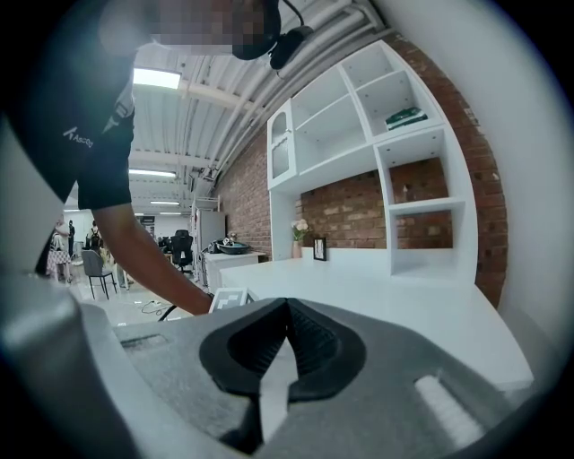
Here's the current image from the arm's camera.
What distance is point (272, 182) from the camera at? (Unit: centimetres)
92.6cm.

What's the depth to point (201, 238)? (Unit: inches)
93.8in.

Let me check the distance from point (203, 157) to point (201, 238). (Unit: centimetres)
208.4cm.

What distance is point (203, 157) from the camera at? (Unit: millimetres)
2839mm.

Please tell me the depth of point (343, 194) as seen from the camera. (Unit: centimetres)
85.7cm.

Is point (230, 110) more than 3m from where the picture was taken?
No.

